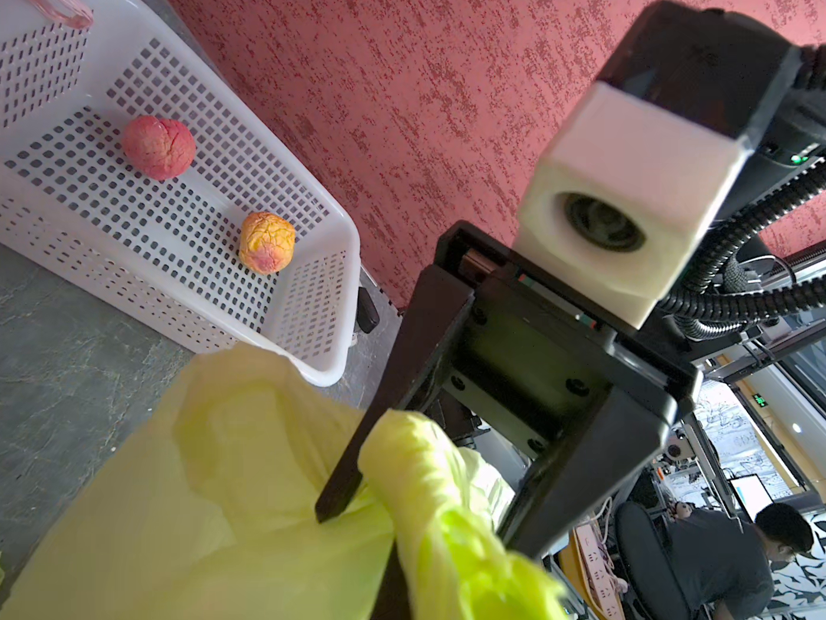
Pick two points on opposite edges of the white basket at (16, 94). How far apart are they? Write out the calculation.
Physical size: about 25.0 cm
Opposite edges: (77, 286), (204, 64)
Size in pixels = sqrt((204 - 77)^2 + (286 - 64)^2) = 256 px
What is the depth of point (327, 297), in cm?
48.7
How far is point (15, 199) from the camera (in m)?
0.23
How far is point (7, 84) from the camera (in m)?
0.30
